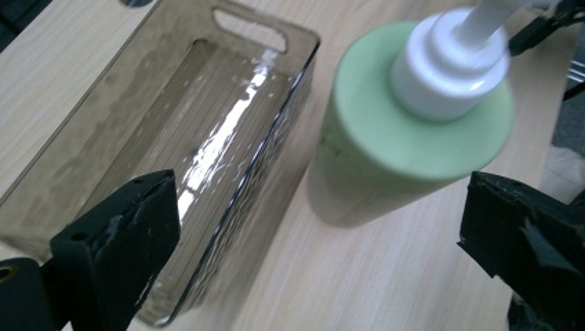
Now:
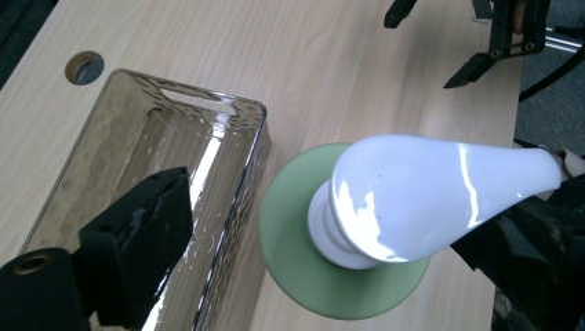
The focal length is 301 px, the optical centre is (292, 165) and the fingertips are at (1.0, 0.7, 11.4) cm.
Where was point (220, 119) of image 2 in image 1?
[265, 57]
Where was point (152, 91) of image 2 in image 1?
[205, 15]
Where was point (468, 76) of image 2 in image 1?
[525, 42]
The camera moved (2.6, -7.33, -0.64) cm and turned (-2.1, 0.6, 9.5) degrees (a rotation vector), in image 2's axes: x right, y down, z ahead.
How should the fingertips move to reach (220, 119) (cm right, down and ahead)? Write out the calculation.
Match in image 1: (265, 57)
Lens distortion: small
With the camera's turn undone = (265, 57) rotated by (2.1, -0.6, -9.5) degrees = (243, 51)
Disparity in y = 51 - 119 = -68 px
Pixels from centre = 51 - 165 = -114 px
Depth = (focal length × move down - pixels from centre × move ahead) / disparity = (301 × (-7.33) - (-114) × (-0.64)) / (-68) = (-2206.33 - 72.96) / (-68) = -2279.29 / (-68) = 33.5 cm
Right of the camera = (x - centre x) × depth / focal length = (220 - 292) × 33.5 / 301 = -8.0 cm
Down from the camera = (y - centre y) × depth / focal length = (119 - 165) × 33.5 / 301 = -5.1 cm
From the fingertips = (right, down, depth) - fingertips = (-8.0, -5.1, 33.5) - (1.0, 0.7, 11.4) = (-9.0, -5.8, 22.1) cm
If I closed now, would that point be between the fingertips? no
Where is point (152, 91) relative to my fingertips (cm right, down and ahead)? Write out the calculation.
Match in image 1: (205, 15)
Lens distortion: small
With the camera's turn undone = (205, 15) rotated by (2.1, -0.6, -9.5) degrees = (175, 18)
Disparity in y = 18 - 91 = -73 px
Pixels from centre = 18 - 165 = -147 px
Depth = (focal length × move down - pixels from centre × move ahead) / disparity = (301 × (-7.33) - (-147) × (-0.64)) / (-73) = (-2206.33 - 94.08) / (-73) = -2300.41 / (-73) = 31.5 cm
Right of the camera ≈ -14.8 cm
Down from the camera ≈ -7.8 cm
From the fingertips = (right, down, depth) - fingertips = (-14.8, -7.8, 31.5) - (1.0, 0.7, 11.4) = (-15.8, -8.5, 20.1) cm
If I closed now, would that point be between the fingertips? no
